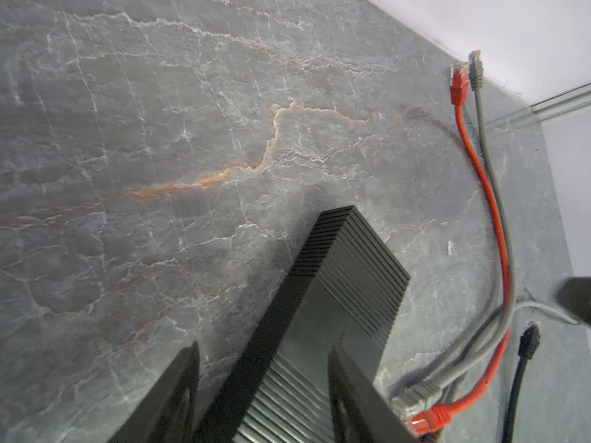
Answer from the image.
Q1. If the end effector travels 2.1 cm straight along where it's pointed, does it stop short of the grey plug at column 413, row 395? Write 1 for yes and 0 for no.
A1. 1

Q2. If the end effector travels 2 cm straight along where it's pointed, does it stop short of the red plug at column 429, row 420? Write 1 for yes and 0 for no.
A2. 1

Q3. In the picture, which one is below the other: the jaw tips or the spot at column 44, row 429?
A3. The spot at column 44, row 429 appears below the jaw tips in the picture.

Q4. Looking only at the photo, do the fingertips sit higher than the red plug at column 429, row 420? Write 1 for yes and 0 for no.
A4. 1.

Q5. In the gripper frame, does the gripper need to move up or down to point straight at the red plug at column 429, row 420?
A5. To aim directly at the red plug at column 429, row 420, the end effector must shift, in its own frame, down.

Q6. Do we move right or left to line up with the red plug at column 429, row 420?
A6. Right, judging by the image.

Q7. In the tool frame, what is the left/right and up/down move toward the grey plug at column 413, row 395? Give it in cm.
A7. You'd move 11.2 cm to the right and 10.2 cm down.

